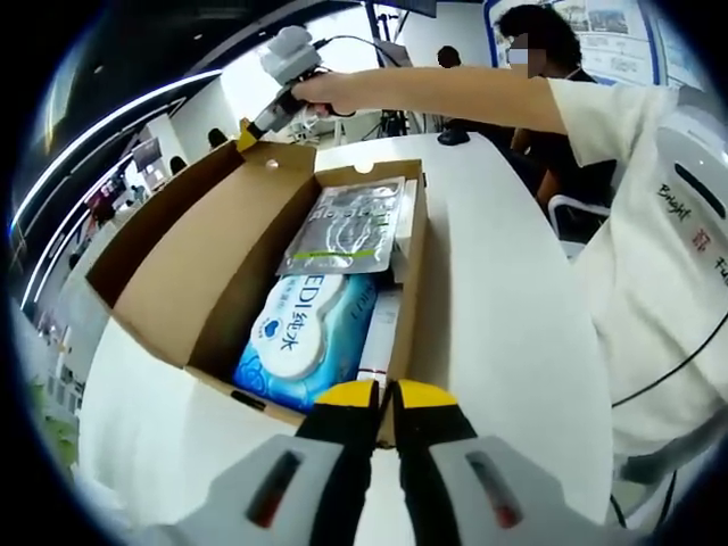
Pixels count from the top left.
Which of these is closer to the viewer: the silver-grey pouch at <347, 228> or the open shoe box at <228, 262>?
Going with the open shoe box.
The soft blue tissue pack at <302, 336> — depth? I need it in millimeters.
Around 168 millimeters.
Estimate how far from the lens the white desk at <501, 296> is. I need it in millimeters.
Roughly 233 millimeters.
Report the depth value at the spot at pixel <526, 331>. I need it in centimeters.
It's roughly 20 centimeters from the lens.
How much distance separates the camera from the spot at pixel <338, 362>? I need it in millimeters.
Its depth is about 165 millimeters.
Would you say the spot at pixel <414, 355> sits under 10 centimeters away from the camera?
no
